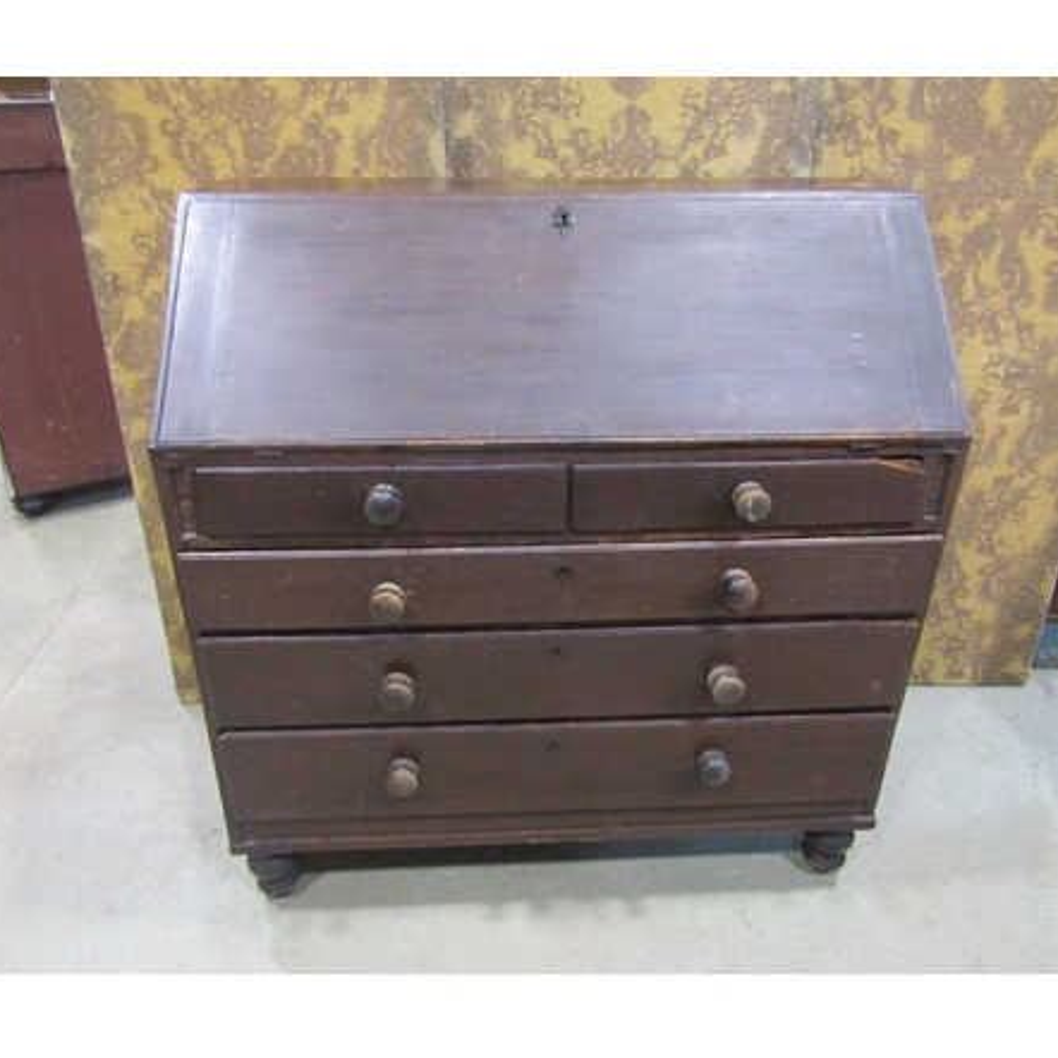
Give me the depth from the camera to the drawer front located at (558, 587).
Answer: About 1.55 m.
